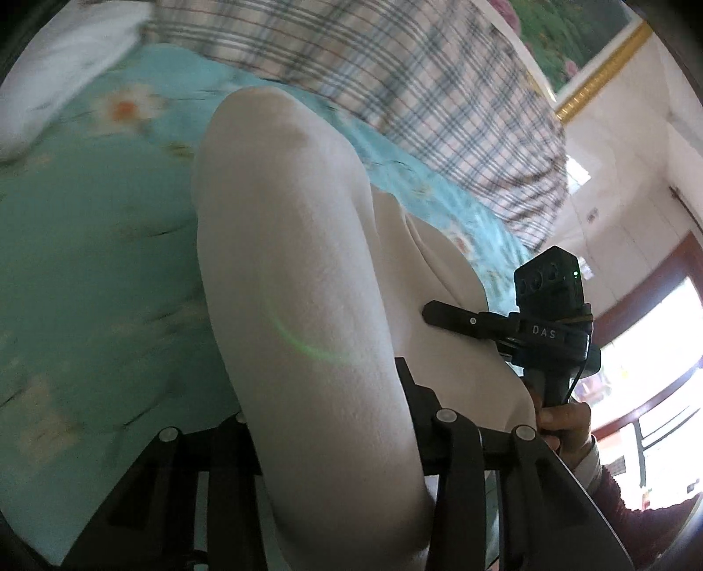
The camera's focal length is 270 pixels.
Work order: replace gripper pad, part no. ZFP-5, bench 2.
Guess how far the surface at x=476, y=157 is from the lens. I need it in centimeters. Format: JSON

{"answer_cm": 52.8}

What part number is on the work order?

Part no. ZFP-5

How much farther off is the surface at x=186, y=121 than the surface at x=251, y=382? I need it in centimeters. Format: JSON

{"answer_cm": 14.4}

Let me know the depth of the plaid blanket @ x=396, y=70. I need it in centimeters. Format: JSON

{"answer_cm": 32.6}

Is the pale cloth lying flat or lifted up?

The pale cloth is lifted up and bunched.

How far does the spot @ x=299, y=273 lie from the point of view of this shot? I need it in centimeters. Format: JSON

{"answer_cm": 8.3}

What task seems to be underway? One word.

Folding

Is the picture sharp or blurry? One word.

Blurry

